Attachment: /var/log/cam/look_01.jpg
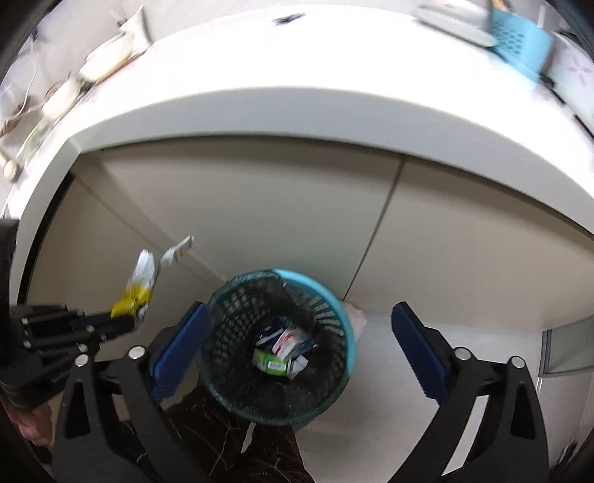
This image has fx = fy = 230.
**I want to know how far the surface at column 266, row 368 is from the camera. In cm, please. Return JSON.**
{"value_cm": 47.8}

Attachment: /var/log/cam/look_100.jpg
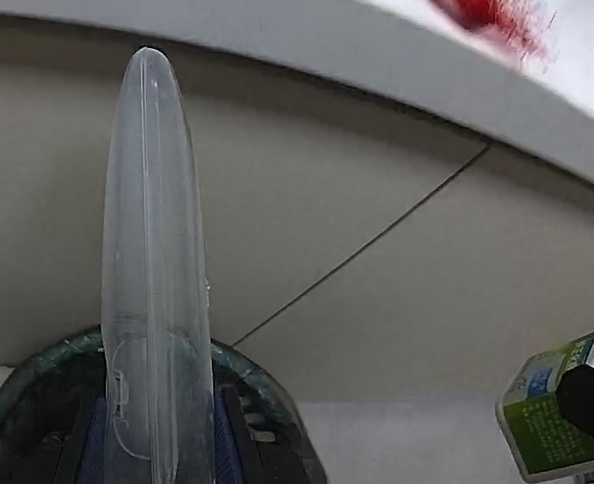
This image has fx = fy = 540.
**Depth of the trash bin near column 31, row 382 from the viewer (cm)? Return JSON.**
{"value_cm": 34.8}

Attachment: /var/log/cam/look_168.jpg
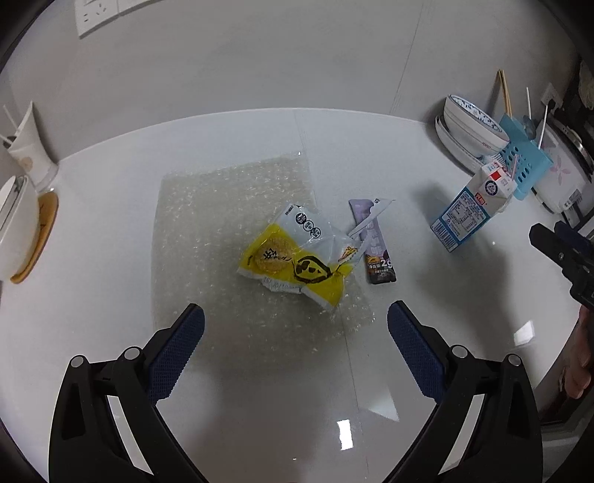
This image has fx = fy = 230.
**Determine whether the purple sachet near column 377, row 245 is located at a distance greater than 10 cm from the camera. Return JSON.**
{"value": true}

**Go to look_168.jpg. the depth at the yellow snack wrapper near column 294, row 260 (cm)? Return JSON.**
{"value_cm": 18.5}

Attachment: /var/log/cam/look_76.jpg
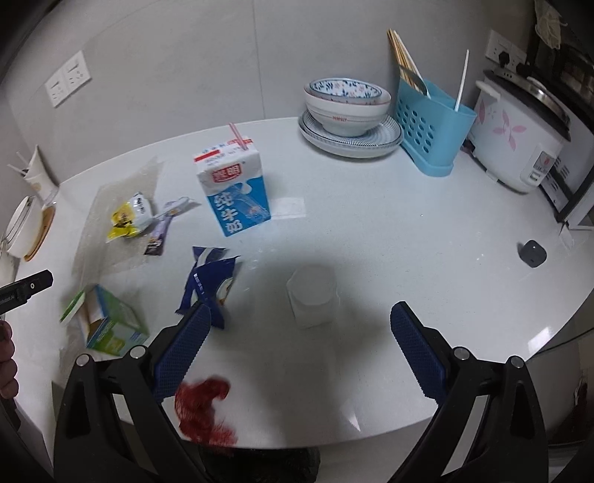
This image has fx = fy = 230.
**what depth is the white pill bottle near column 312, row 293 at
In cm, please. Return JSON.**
{"value_cm": 17.0}

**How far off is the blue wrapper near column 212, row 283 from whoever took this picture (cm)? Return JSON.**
{"value_cm": 21.5}

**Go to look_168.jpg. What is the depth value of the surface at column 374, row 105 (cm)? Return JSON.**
{"value_cm": 35.5}

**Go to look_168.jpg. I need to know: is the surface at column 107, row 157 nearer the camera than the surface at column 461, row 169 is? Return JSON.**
{"value": true}

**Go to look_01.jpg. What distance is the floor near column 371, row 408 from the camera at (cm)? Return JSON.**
{"value_cm": 66.7}

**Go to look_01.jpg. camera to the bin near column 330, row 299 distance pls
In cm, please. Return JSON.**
{"value_cm": 37.3}

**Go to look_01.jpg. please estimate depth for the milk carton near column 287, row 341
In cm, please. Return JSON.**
{"value_cm": 48.3}

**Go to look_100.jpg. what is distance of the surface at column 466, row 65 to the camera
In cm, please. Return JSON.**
{"value_cm": 19.2}

